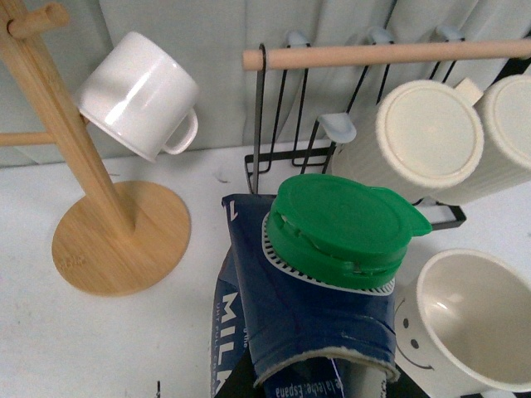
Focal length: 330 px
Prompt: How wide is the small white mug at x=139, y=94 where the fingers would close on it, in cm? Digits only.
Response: 8.9

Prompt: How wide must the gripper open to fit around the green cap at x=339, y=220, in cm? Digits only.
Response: 3.0

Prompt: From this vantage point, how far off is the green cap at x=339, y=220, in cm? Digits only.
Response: 7.1

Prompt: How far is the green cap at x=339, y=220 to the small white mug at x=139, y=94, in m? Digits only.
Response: 0.193

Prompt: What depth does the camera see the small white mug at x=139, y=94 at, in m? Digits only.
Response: 0.218

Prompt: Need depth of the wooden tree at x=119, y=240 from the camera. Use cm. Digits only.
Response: 30.8

